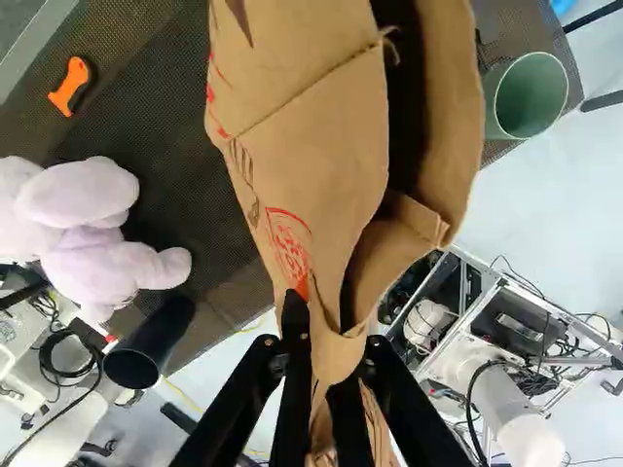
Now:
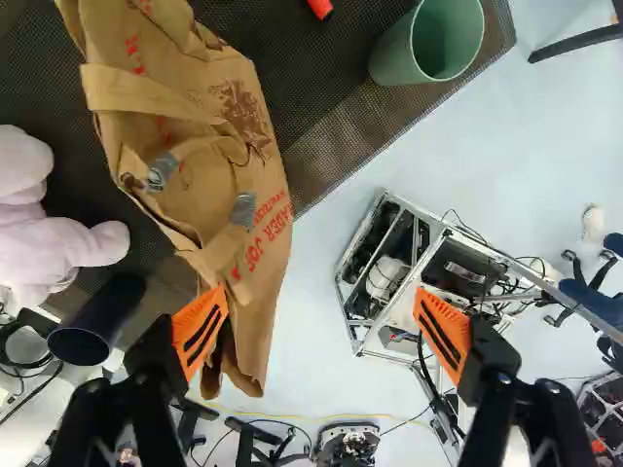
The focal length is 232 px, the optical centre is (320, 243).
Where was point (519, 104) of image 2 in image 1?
[572, 151]
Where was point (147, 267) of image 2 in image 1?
[200, 292]
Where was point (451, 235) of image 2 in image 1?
[506, 286]
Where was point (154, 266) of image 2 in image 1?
[206, 291]
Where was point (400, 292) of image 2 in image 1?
[446, 342]
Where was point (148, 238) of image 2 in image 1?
[206, 266]
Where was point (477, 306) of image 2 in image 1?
[533, 368]
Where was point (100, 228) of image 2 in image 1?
[167, 253]
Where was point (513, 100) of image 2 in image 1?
[565, 147]
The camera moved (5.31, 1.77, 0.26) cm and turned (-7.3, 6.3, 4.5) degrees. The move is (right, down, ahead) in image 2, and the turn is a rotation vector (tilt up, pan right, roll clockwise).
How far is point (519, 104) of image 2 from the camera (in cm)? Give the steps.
In image 1: (572, 151)
Lens distortion: too large to triangulate
Depth by eye ≈ 102.2 cm
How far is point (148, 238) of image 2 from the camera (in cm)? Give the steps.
In image 1: (206, 266)
Lens distortion: small
Corrected for the turn = (206, 266) rotated by (7.3, -6.3, -4.5) degrees = (175, 247)
Disparity in x = 175 − 148 = 27 px
Pixels from centre = 175 − 320 = -145 px
Depth = (focal length × move right − pixels from centre × move ahead) ÷ disparity = (232 × 5.31 − (-145) × 0.26) ÷ 27 = (1231.92 − (-37.7)) ÷ 27 = 1269.62 ÷ 27 = 47.0 cm
